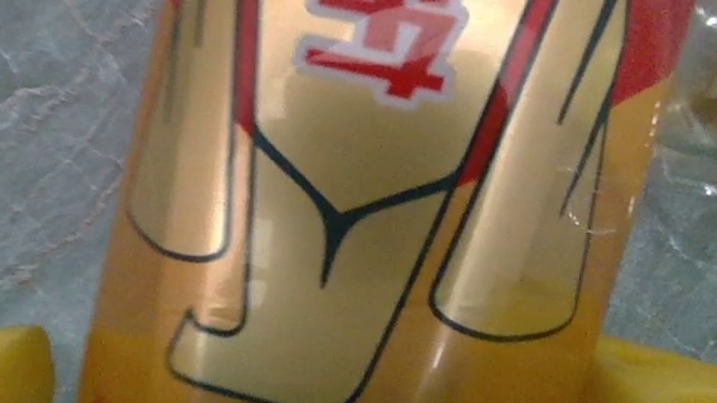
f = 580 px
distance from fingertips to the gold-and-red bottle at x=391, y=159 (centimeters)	5
